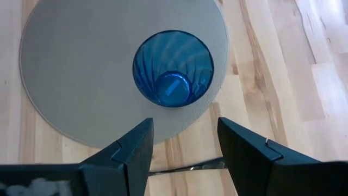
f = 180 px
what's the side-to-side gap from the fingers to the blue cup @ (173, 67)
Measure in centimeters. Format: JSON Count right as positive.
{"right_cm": -1.1}
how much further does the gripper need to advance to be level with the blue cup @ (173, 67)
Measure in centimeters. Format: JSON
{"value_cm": 19.5}
